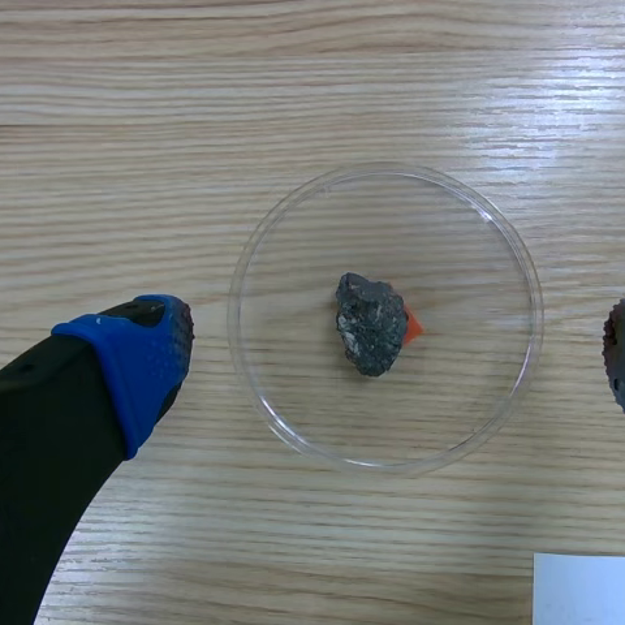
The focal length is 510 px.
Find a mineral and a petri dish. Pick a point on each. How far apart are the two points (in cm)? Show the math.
Mineral: pixel (370, 324), depth ≈ 14.2 cm
Petri dish: pixel (300, 262), depth ≈ 15.9 cm
Difference in the image plane ≈ 2.9 cm
Depth difference = 15.9 − 14.2 = 1.7 cm
Distance = √(difference in the image plane² + depth difference²) = √(2.9² + 1.7²) = 3.4 cm
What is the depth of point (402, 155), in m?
0.15
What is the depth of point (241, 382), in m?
0.16
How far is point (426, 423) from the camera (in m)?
0.16
